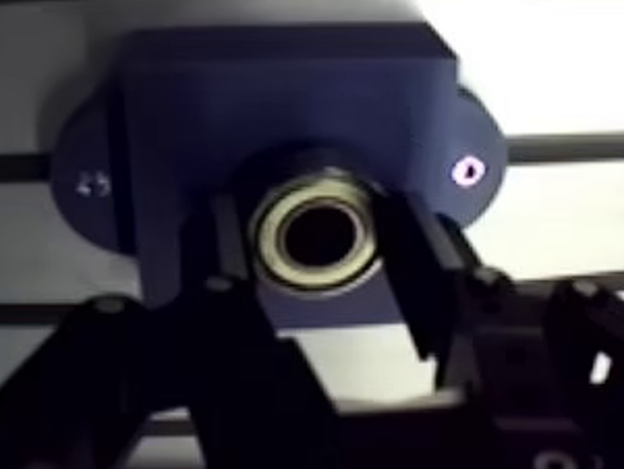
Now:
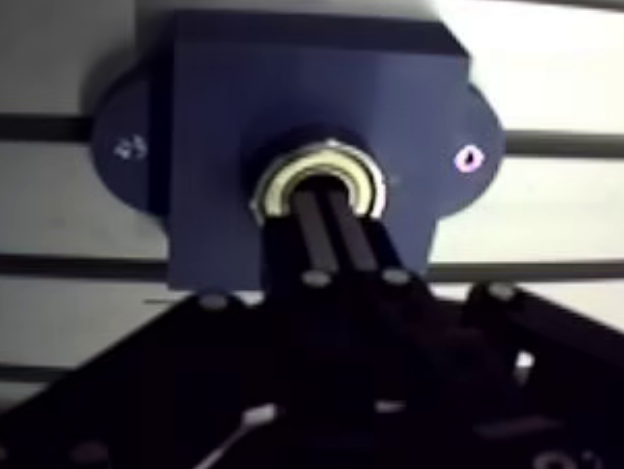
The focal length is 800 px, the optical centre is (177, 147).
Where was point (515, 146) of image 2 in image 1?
[521, 153]
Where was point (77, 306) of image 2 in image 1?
hidden
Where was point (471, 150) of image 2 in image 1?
[471, 162]
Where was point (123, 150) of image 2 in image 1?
[85, 187]
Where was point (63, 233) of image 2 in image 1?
[42, 279]
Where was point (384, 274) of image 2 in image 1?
on the gripper
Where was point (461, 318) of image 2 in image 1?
on the gripper
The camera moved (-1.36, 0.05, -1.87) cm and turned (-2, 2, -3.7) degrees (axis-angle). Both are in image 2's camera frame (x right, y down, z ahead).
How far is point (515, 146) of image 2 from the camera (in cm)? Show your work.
Match in image 1: (521, 153)
Lens distortion: too large to triangulate
Estimated depth ≈ 23.3 cm
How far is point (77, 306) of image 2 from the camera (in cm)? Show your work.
Match in image 1: hidden, so can't triangulate
Estimated depth ≈ 25.9 cm
